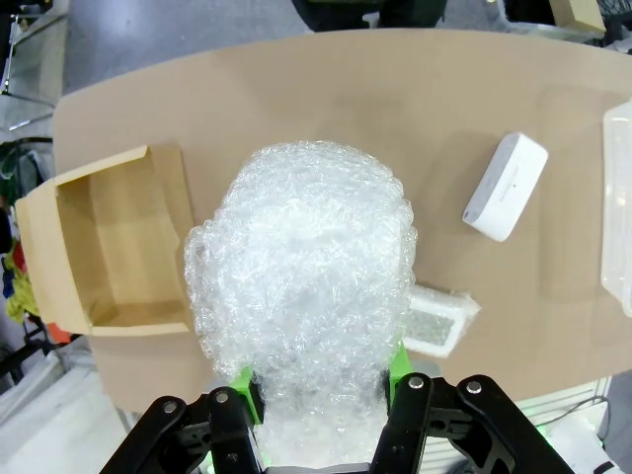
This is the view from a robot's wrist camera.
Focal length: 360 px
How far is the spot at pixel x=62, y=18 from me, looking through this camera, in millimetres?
1284 mm.
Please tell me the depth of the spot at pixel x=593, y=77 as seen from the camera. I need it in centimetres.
40.5 cm.
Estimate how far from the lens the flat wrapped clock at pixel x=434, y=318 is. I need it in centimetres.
44.4 cm.
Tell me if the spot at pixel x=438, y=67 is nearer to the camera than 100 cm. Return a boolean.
True
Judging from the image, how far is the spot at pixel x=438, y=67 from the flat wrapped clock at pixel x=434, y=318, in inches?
13.3 in.
